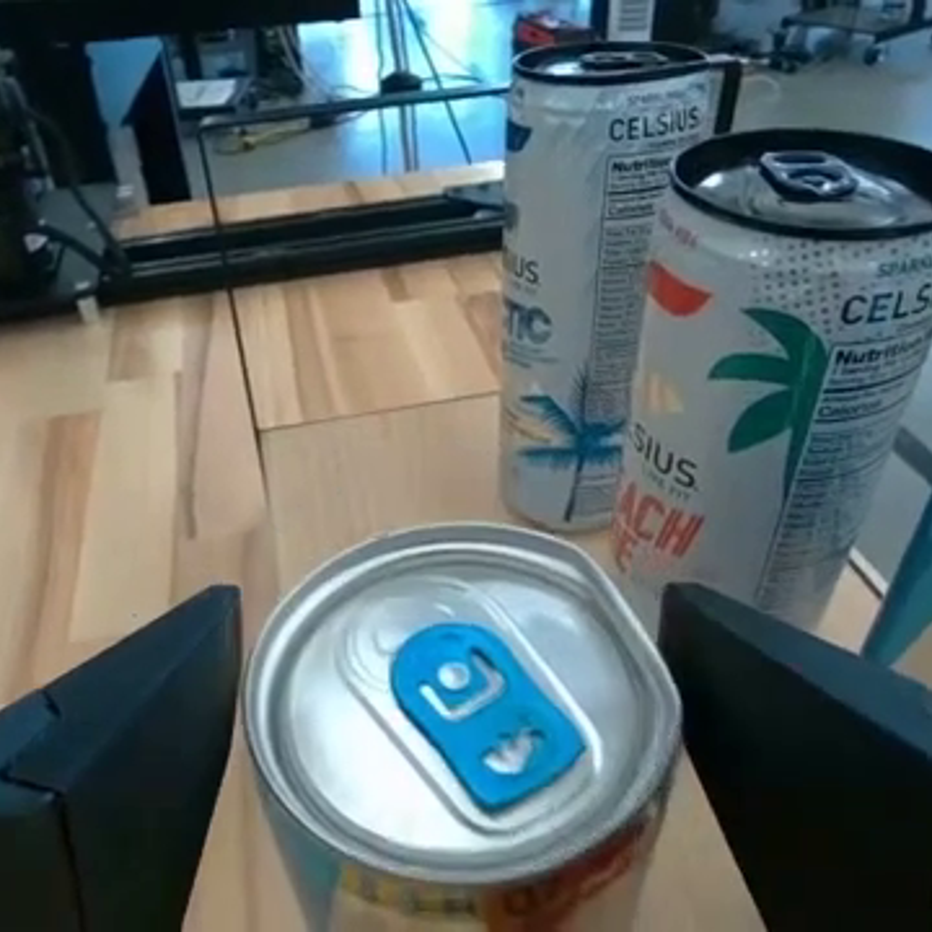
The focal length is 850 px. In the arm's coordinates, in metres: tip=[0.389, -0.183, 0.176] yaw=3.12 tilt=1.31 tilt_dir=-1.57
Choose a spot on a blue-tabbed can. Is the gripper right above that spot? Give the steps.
Blue-tabbed can: pixel (454, 713)
Where the gripper would land: (462, 625)
Gap right in the picture ≈ -0.003 m
Gap up in the picture ≈ -0.013 m
Picture right, in the arm's axes = (cos(yaw), sin(yaw)) = (cos(3.12), sin(3.12)) = (-1.000, 0.022)
Picture up, in the arm's axes = (-sin(yaw), cos(yaw)) = (-0.022, -1.000)
Move = gap right · picture right + gap up · picture up = -0.003 · (-1.000, 0.022) + (-0.013) · (-0.022, -1.000) = (0.003, 0.013) m
Target = tip + move = (0.389, -0.183) + (0.003, 0.013) = (0.392, -0.170) m
Length of the move = √(0.003² + 0.013²) = 0.013 m
Lined up (within 0.02 m)? 0.013 < 0.02, so yes
